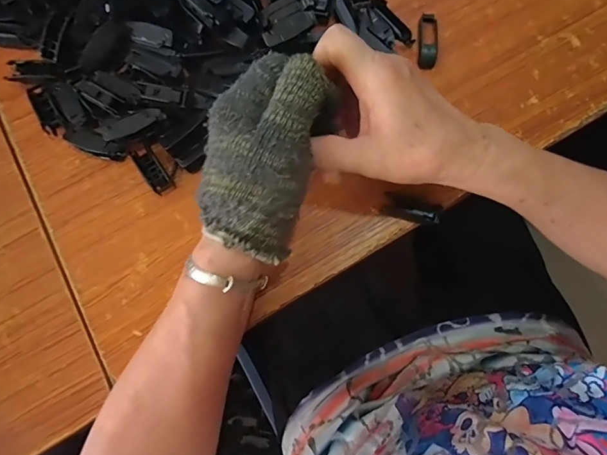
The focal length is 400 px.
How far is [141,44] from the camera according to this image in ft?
1.17

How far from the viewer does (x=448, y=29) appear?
0.35m

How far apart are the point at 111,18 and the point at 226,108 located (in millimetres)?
185

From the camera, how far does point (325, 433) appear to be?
0.43 metres

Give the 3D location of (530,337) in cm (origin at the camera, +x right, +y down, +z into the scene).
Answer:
(26.9, 12.9, 45.0)

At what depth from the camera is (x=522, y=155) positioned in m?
0.25

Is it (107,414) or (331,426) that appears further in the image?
(331,426)

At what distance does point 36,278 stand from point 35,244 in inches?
1.09

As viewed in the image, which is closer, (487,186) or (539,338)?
(487,186)

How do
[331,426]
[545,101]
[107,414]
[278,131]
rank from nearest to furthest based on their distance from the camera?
1. [278,131]
2. [107,414]
3. [545,101]
4. [331,426]

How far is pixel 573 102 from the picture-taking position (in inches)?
12.96

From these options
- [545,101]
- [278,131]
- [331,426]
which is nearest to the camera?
[278,131]

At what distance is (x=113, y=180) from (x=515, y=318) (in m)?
0.46

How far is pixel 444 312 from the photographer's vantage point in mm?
578

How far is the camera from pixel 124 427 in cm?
25.9

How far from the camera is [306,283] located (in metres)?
0.33

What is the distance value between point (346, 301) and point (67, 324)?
11.25 inches

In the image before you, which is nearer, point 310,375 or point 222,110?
point 222,110

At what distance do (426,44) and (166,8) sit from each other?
23.0 cm

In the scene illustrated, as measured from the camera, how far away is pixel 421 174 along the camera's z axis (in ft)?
0.82

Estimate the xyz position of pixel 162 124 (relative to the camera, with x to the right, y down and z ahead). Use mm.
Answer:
(-117, -88, 344)

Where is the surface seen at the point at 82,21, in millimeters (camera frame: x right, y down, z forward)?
(-189, -179, 352)

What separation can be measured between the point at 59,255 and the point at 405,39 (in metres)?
0.35
